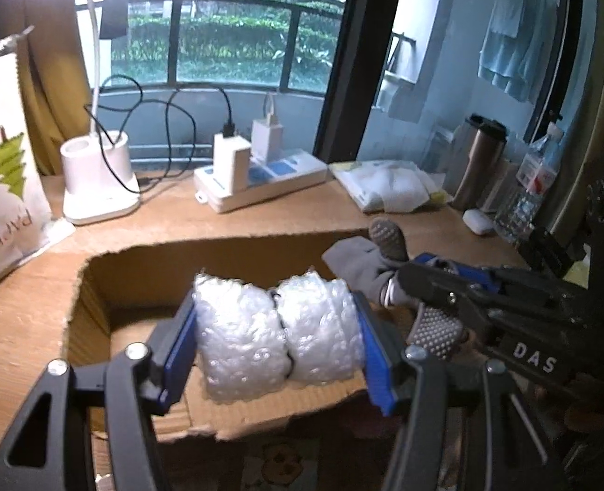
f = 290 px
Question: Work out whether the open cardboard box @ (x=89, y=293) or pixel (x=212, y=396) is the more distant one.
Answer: The open cardboard box @ (x=89, y=293)

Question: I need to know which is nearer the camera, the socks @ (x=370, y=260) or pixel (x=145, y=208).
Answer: The socks @ (x=370, y=260)

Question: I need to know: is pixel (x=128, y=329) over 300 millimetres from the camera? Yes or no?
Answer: No

